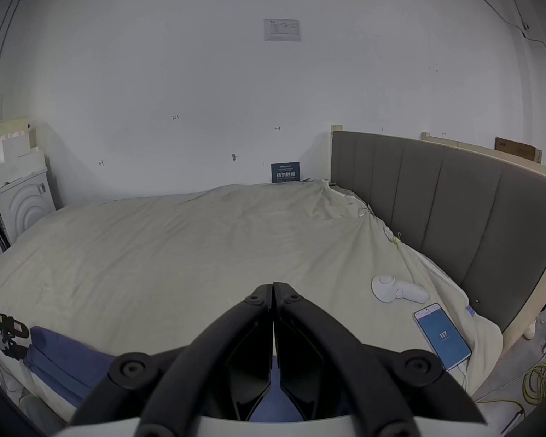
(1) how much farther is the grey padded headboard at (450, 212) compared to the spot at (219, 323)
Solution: 26.3 cm
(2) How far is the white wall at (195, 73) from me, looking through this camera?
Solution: 88.8 cm
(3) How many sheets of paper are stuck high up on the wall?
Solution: One
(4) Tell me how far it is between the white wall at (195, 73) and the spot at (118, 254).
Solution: 100.7 cm
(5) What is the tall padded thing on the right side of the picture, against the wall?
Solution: A grey headboard
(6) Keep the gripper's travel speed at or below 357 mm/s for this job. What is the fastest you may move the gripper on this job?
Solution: 357 mm/s
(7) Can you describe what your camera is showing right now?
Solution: My black gripper is over a bed with a pale sheet and a grey padded headboard, with a phone, a white handheld device and some dark blue fabric lying on the bed and a white wall behind.
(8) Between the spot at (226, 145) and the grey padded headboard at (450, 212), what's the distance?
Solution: 109.7 cm
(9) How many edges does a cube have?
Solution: 12 edges
